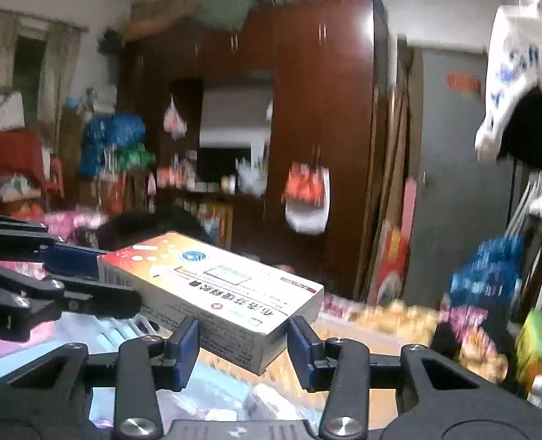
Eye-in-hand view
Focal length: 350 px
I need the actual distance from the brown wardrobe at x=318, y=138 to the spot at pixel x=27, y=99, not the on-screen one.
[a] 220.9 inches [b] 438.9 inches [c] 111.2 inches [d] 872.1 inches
c
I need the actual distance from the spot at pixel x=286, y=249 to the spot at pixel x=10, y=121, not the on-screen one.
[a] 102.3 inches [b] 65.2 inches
a
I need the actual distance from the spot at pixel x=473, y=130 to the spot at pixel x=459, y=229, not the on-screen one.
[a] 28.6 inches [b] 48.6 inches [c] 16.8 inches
a
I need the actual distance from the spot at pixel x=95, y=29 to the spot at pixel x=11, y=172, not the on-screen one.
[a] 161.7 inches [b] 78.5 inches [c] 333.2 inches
b
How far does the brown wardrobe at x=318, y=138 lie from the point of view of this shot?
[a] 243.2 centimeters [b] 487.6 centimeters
a
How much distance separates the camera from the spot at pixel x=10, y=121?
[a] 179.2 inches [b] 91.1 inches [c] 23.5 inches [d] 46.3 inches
b
